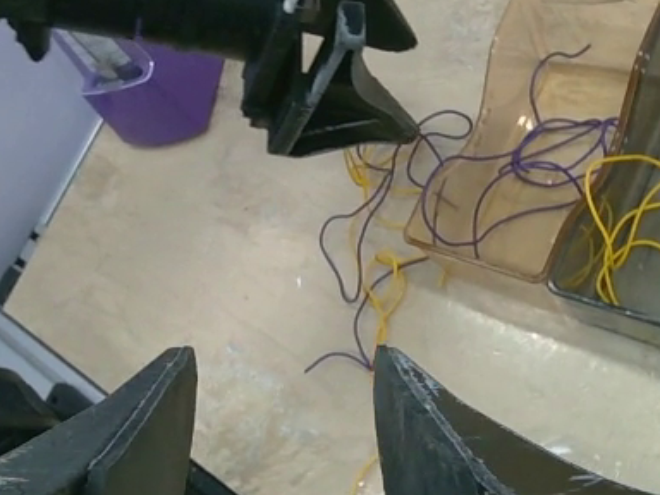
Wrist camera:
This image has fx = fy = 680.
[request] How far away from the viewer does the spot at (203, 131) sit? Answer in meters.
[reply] about 0.568 meters
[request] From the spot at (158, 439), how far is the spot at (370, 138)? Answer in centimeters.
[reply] about 28.6 centimeters
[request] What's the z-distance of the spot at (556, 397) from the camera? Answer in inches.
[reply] about 14.4 inches
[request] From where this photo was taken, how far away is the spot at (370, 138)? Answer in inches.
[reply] about 14.7 inches
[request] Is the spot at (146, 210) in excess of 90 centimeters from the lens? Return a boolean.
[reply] false
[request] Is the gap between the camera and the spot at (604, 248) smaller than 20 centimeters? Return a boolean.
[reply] false
